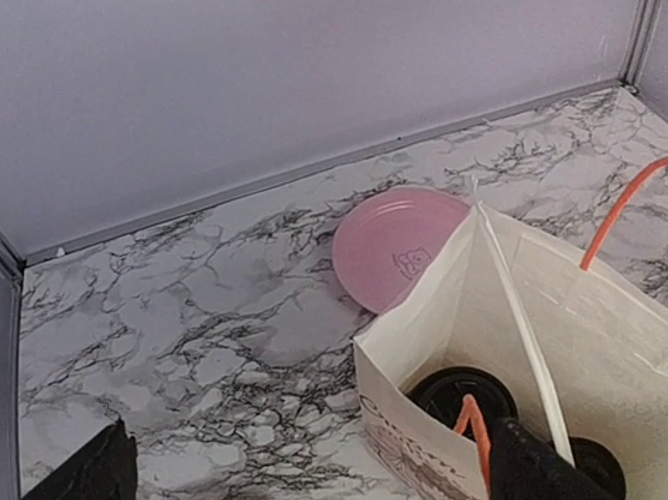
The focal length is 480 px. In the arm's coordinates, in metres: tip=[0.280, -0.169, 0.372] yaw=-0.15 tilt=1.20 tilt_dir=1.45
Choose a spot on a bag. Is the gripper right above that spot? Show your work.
Bag: pixel (631, 386)
Where the gripper would land: below the picture
Error right in the picture: about 0.189 m
Error up in the picture: about 0.057 m
Picture right, in the arm's axes = (cos(yaw), sin(yaw)) = (cos(-0.15), sin(-0.15)) = (0.989, -0.149)
Picture up, in the arm's axes = (-sin(yaw), cos(yaw)) = (0.149, 0.989)
Move = error right * picture right + error up * picture up = 0.189 * (0.989, -0.149) + 0.057 * (0.149, 0.989) = (0.195, 0.028) m
New position = tip + move = (0.280, -0.169) + (0.195, 0.028) = (0.475, -0.141) m
Distance to move = sqrt(0.195^2 + 0.028^2) = 0.197 m
Lined up (within 0.02 m)? 0.197 >= 0.02, so no
